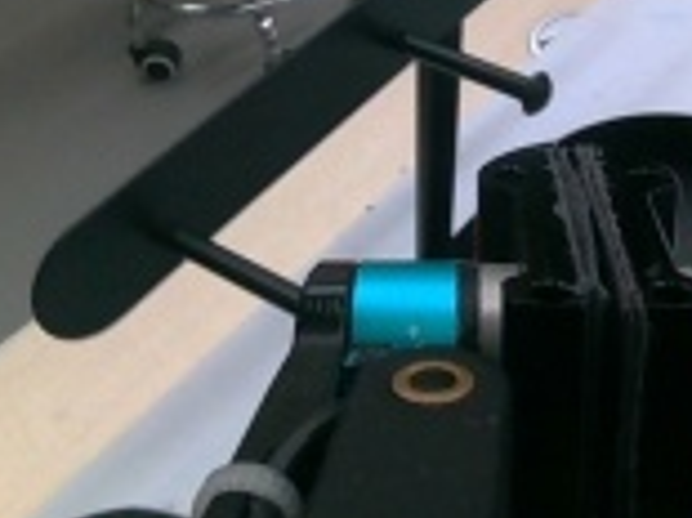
depth at the surface at (654, 448) (centimeters) ... 8
the surface at (421, 96) camera distance (centimeters) ... 27
farther from lens, the surface at (457, 24) or the surface at (555, 283) ... surface at (457, 24)
camera-to-surface at (11, 497) distance (centimeters) ... 37
the surface at (417, 2) z distance from camera (centimeters) ... 21
depth of the surface at (386, 225) (centimeters) ... 41
